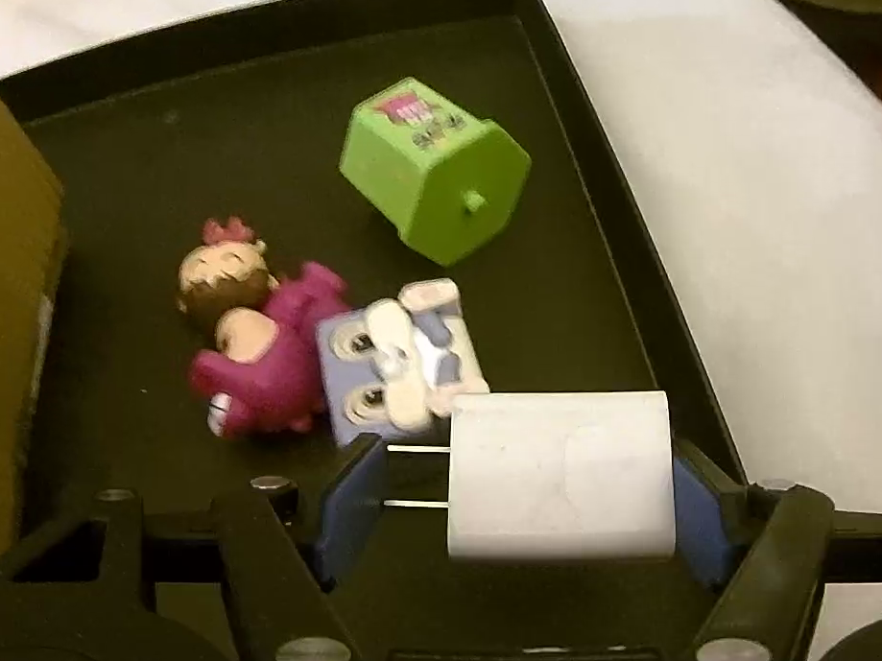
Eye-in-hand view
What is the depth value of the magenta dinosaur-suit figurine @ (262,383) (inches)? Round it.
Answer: about 8 in
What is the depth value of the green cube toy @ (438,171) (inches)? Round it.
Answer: about 9 in
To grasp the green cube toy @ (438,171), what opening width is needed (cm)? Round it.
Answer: about 5 cm
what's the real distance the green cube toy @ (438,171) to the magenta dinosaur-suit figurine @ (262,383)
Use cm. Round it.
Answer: about 9 cm
